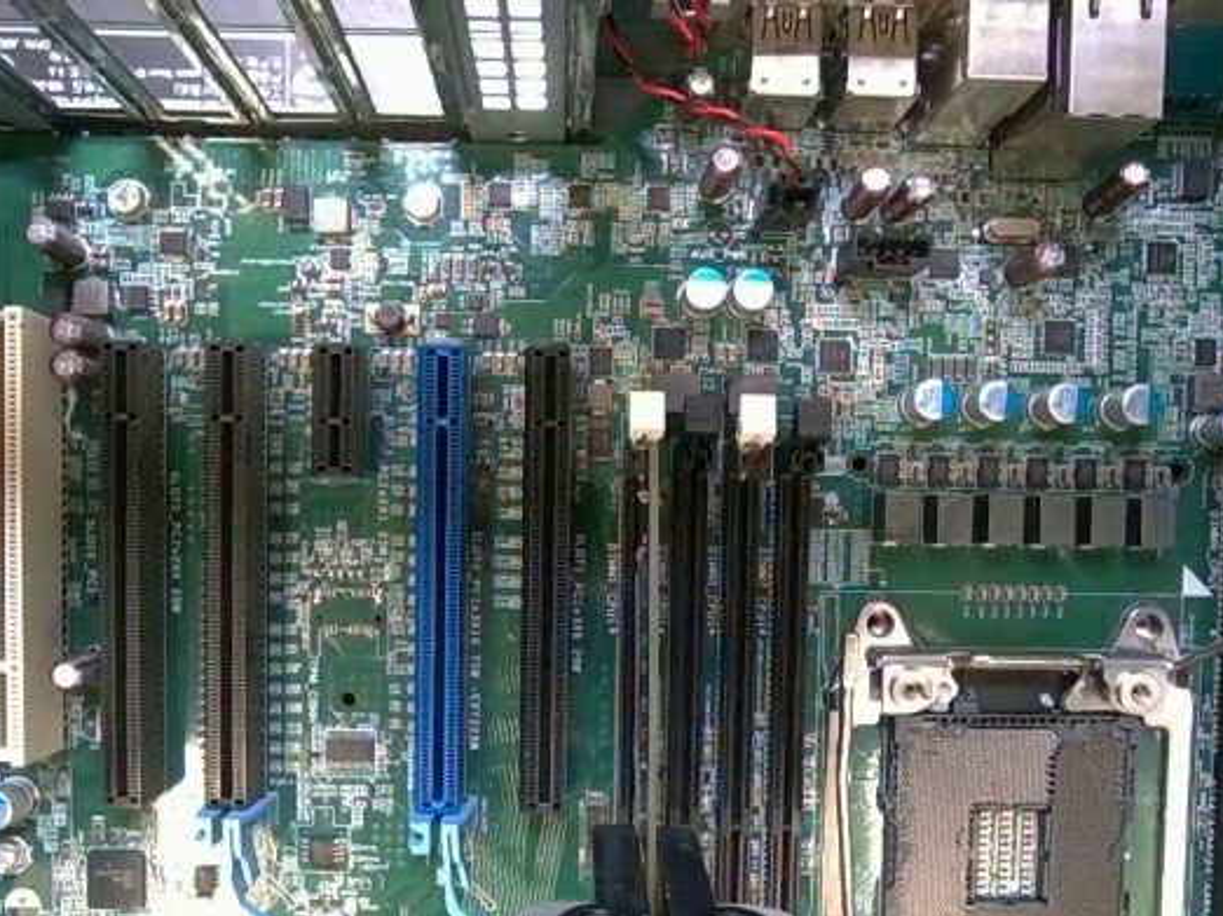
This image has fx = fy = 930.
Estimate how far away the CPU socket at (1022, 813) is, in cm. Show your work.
Real span ≈ 7.7 cm
Opposite edges: (823, 812), (1189, 815)
Apparent span = √((1189 - 823)² + (815 - 812)²) = 366 px
Distance from the camera = focal length · real span / apparent span = 930 · 7.7 / 366 = 19.6 cm
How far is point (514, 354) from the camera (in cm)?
18.5
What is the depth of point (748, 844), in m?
0.187
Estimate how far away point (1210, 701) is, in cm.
19.0
